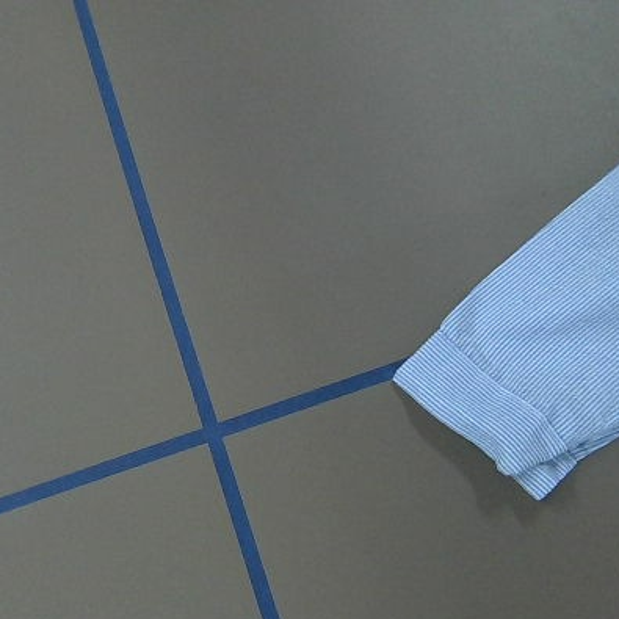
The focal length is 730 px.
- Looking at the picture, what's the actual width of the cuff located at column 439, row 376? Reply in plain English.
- Roughly 39 millimeters.
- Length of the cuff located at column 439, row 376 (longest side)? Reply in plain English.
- About 114 millimeters.
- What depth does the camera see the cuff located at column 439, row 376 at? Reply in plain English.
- Its depth is about 452 millimeters.
